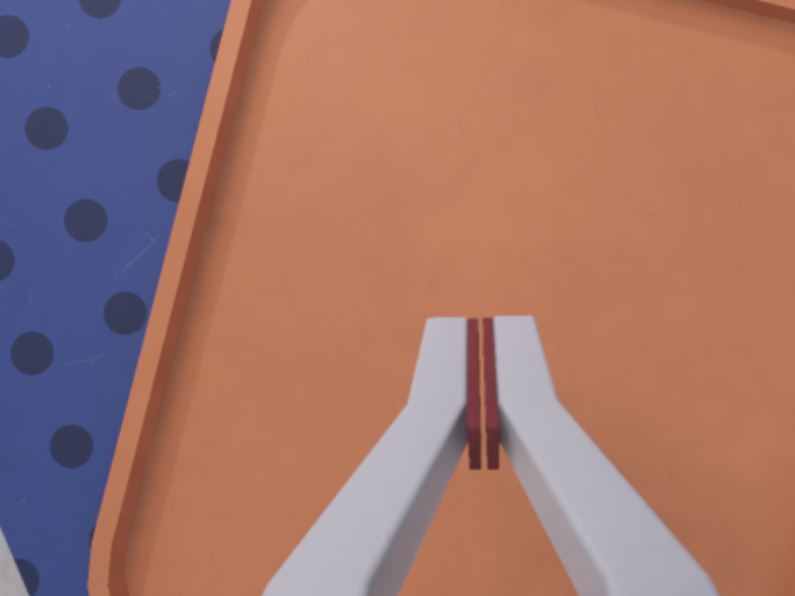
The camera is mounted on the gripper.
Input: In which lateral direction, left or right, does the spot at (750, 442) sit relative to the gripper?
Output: right
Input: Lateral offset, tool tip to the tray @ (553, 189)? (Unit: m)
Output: 0.027 metres right
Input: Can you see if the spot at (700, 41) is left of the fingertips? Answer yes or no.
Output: no
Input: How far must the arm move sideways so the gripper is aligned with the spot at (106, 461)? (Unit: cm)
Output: 13.6 centimetres left
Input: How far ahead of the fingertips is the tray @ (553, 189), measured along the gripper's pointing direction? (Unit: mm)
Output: 77 millimetres
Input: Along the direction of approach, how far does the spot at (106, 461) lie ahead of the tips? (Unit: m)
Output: 0.031 metres
